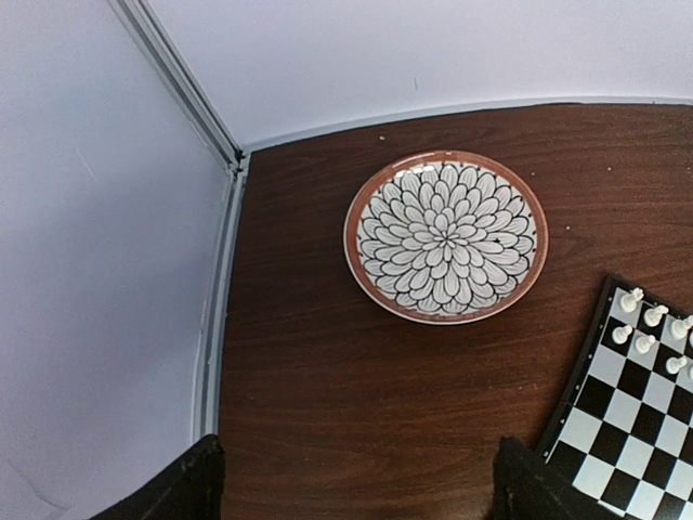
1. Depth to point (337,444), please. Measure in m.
0.313 m
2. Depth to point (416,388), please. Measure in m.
0.323 m
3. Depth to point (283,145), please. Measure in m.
0.519 m
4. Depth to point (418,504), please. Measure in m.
0.273 m
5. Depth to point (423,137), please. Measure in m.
0.463 m
